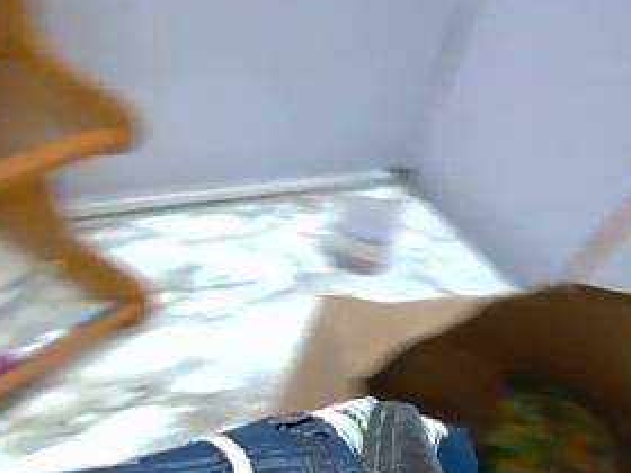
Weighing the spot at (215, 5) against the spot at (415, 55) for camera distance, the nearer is the spot at (215, 5).
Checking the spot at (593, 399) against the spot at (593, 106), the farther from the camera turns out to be the spot at (593, 106).
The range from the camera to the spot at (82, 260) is 724 millimeters.
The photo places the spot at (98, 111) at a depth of 651 millimeters.
